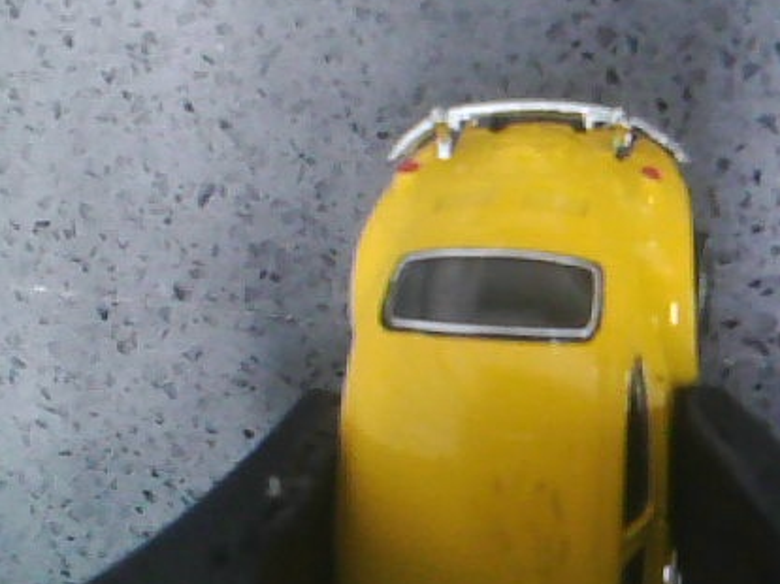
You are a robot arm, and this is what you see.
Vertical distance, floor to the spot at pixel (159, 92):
0 mm
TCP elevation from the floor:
26 mm
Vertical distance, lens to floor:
134 mm
